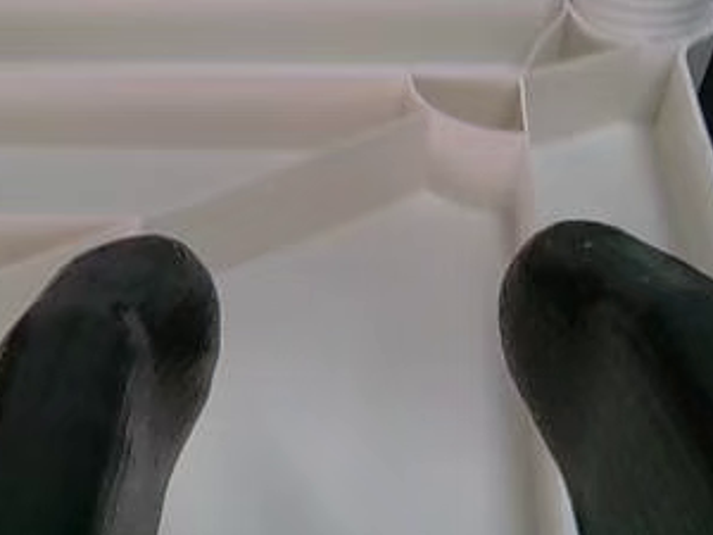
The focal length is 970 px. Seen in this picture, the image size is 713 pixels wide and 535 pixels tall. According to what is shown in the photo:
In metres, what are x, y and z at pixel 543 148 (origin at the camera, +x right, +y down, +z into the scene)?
(0.054, -0.036, 0.292)

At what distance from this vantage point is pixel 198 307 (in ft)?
0.30

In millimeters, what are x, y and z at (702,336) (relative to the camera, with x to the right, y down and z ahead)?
(25, 5, 74)

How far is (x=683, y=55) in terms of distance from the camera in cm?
28.9

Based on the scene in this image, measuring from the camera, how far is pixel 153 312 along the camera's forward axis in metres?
0.08

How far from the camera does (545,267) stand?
9.6 cm

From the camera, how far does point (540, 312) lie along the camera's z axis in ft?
0.32

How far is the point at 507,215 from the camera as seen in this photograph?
27.6 centimetres

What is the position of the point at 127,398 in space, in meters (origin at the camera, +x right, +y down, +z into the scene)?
(-0.017, 0.009, 0.070)

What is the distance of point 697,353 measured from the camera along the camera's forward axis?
7.3 centimetres

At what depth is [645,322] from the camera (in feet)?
0.26

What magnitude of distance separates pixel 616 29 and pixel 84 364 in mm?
255

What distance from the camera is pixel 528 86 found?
29.7 cm
